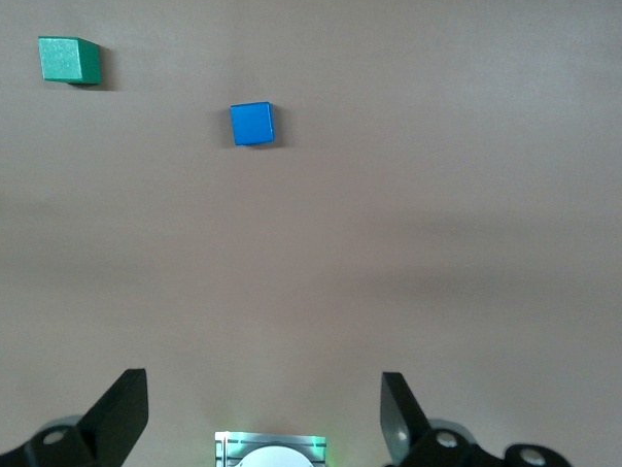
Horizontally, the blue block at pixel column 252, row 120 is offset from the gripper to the left.
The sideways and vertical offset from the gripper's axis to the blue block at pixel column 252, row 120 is 3.9 cm to the left and 16.5 cm up.
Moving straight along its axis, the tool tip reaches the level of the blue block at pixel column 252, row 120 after 36.3 cm.
